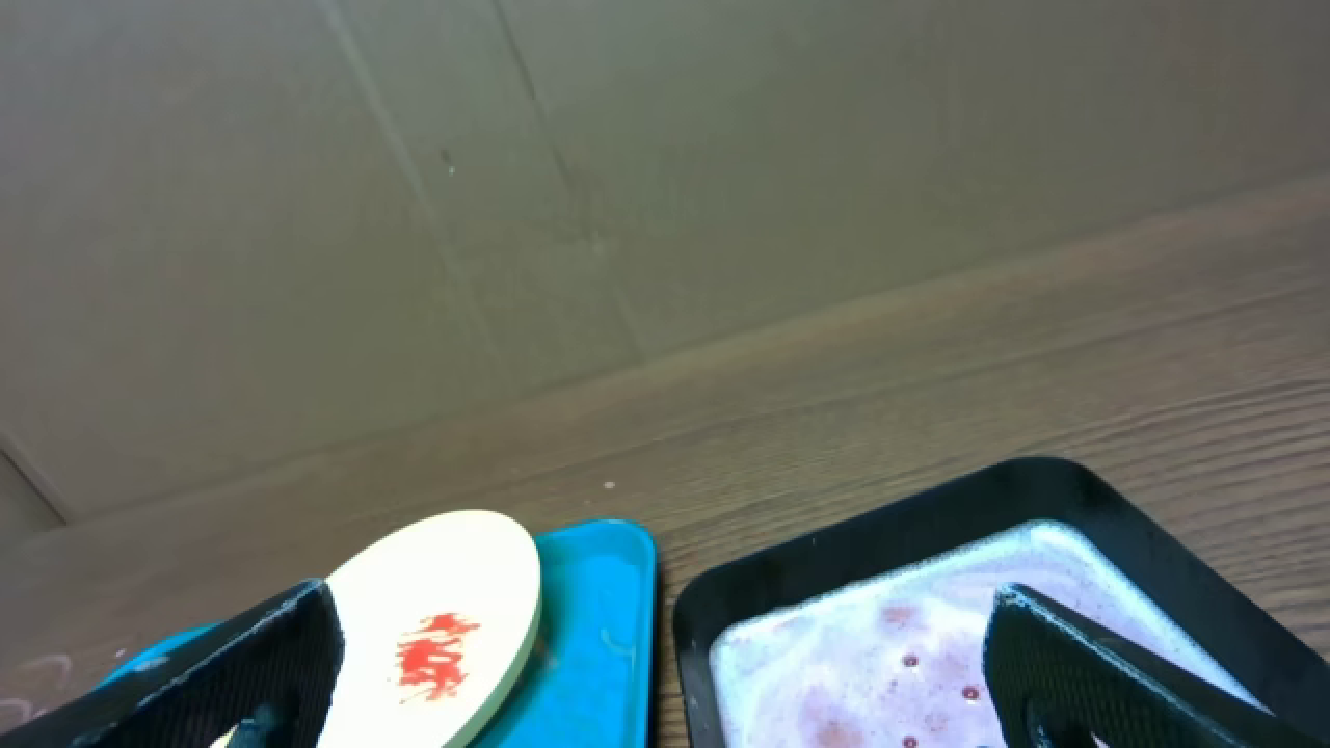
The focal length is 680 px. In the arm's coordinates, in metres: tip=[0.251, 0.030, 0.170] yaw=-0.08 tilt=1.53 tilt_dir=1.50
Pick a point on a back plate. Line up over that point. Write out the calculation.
Back plate: pixel (435, 603)
Going straight down, the gripper lands: below the picture
Gap right in the picture ≈ -0.208 m
Gap up in the picture ≈ 0.228 m
Picture right, in the arm's axes = (cos(yaw), sin(yaw)) = (cos(-0.08), sin(-0.08)) = (0.997, -0.080)
Picture up, in the arm's axes = (-sin(yaw), cos(yaw)) = (0.080, 0.997)
Move = gap right * picture right + gap up * picture up = -0.208 * (0.997, -0.080) + 0.228 * (0.080, 0.997) = (-0.189, 0.244) m
New position = tip + move = (0.251, 0.030) + (-0.189, 0.244) = (0.062, 0.274) m
Length of the move = sqrt((-0.189)^2 + 0.244^2) = 0.309 m
Lined up before moving (within 0.02 m)? 0.309 >= 0.02, so no
